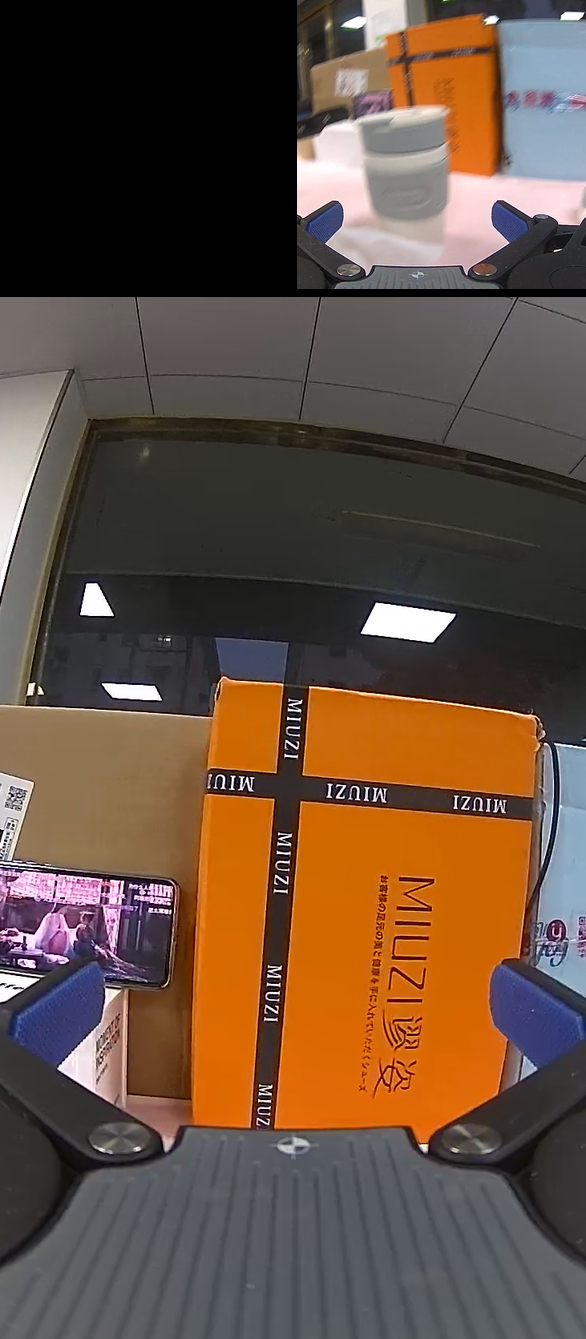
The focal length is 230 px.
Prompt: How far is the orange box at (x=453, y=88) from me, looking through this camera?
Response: 39.0 centimeters

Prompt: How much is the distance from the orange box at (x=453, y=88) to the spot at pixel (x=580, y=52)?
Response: 22.8 centimeters

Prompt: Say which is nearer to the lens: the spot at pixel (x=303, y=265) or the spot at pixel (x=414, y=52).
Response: The spot at pixel (x=303, y=265)

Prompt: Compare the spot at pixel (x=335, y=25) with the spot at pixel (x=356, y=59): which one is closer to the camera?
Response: The spot at pixel (x=356, y=59)

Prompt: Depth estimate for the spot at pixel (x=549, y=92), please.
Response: 34.2 centimeters

